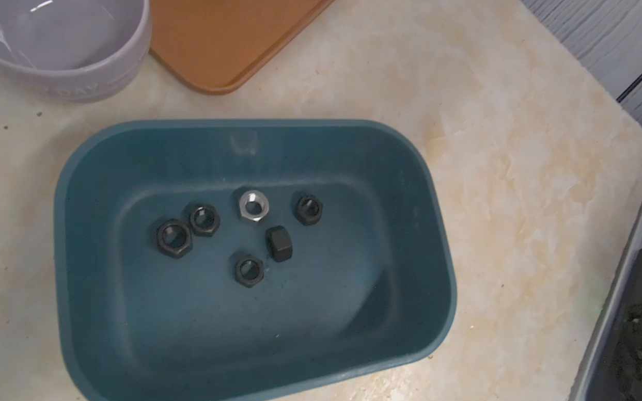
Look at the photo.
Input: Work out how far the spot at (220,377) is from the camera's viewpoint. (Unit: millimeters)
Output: 225
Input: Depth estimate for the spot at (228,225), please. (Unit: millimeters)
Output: 266
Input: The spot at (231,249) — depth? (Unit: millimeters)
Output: 261
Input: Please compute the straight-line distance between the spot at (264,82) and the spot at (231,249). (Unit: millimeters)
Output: 146
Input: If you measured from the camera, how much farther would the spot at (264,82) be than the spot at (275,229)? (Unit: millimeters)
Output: 67
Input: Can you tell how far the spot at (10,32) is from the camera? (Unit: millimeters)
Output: 241
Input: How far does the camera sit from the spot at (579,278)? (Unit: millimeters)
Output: 373
